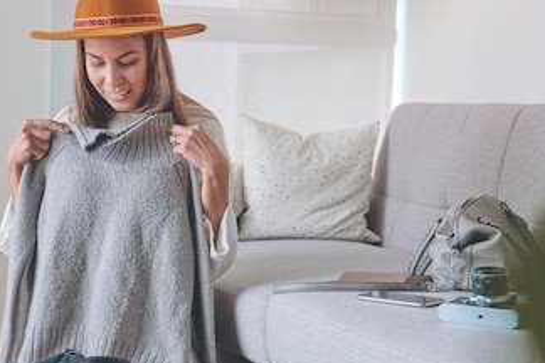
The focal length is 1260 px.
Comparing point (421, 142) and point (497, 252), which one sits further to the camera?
point (421, 142)

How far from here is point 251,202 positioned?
311 centimetres

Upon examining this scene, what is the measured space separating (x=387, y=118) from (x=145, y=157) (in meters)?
1.16

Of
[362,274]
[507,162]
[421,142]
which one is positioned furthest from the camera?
[421,142]

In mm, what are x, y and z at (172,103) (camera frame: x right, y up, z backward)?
(-195, 152, -2458)

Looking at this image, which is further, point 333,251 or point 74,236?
point 333,251

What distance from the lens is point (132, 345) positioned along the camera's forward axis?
91.9 inches

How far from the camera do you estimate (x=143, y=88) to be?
8.18ft

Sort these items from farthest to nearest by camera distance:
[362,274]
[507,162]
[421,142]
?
[421,142] > [362,274] > [507,162]

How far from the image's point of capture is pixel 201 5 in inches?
124

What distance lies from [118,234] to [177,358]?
26 cm

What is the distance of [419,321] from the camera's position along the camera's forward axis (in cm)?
206

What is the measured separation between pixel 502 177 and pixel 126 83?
29.5 inches

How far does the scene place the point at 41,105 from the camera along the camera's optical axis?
11.1ft

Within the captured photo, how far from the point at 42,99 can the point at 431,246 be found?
4.44 ft

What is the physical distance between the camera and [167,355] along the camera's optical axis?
2308mm

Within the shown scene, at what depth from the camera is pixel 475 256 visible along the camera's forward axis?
7.44ft

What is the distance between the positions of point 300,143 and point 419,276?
0.78 m

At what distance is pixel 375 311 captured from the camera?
216cm

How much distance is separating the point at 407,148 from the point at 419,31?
2.89m

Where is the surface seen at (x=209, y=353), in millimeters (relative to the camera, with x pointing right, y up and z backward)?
(-119, -325, -2361)

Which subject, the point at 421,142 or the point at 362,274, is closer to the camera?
the point at 362,274

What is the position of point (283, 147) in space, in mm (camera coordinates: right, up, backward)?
(27, 84, -3108)
